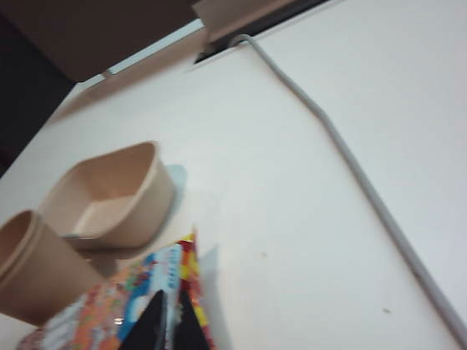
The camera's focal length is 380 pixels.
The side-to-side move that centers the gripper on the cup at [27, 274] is twelve centimetres left.
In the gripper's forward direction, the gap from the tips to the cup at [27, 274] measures twelve centimetres.
